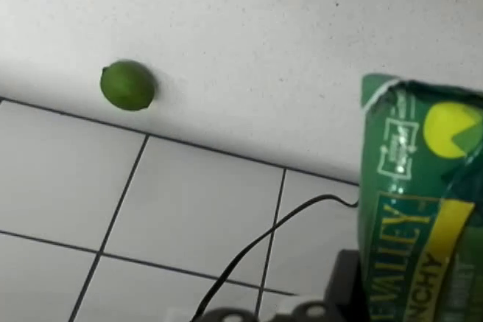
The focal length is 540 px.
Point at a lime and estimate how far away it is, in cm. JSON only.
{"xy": [129, 85], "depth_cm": 65.2}
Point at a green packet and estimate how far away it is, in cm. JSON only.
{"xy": [439, 236], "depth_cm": 13.4}
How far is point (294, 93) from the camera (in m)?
0.680
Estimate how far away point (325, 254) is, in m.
0.740
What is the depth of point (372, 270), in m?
0.141
